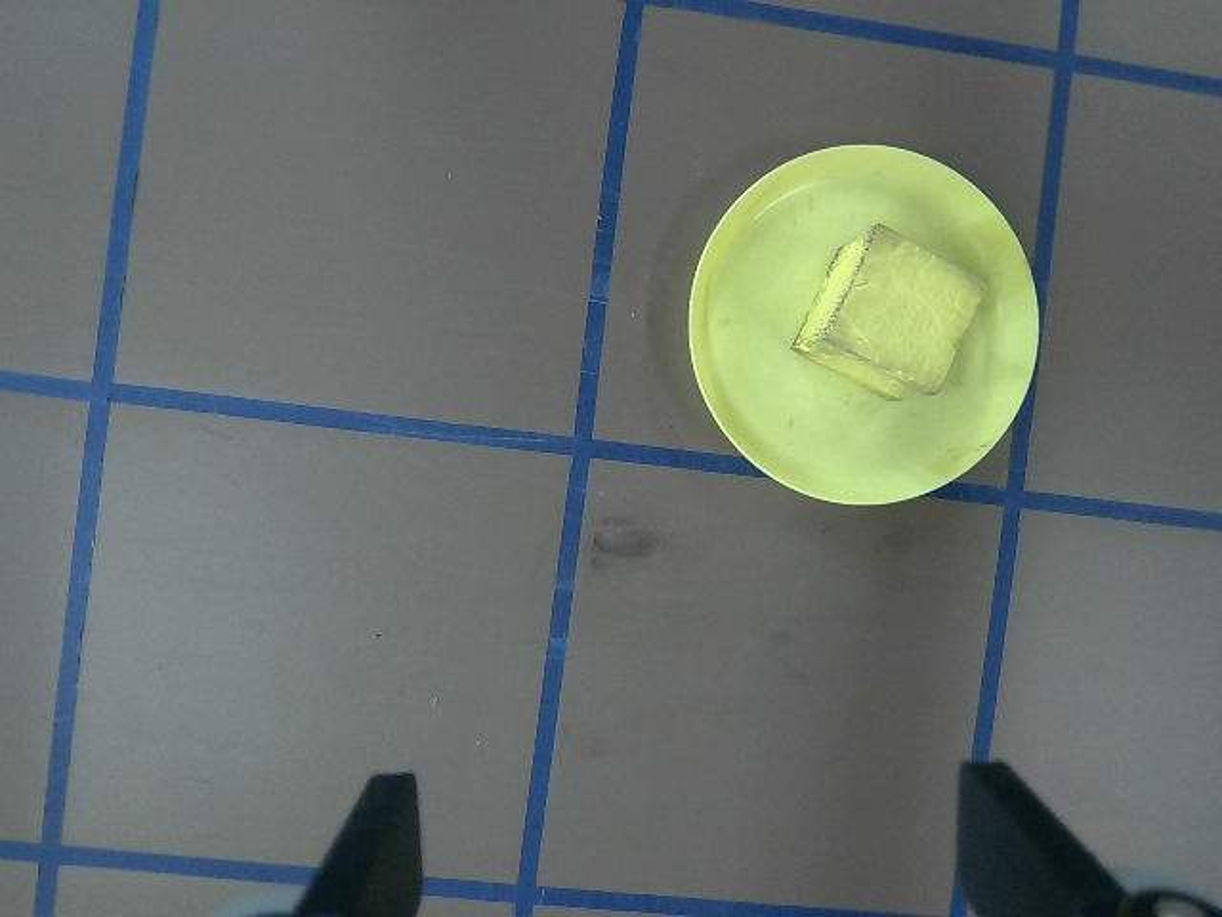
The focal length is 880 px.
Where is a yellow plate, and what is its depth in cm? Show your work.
Pixel: (842, 444)
Endpoints: (863, 146), (863, 503)
Span in the image = 503 − 146 = 357 px
Actual span ≈ 18.4 cm
Distance from the camera = focal length × actual span ÷ span in the image = 880 × 18.4 ÷ 357 = 45.4 cm
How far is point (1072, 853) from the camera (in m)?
0.115
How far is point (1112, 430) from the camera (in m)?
0.485
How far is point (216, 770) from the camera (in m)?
0.453
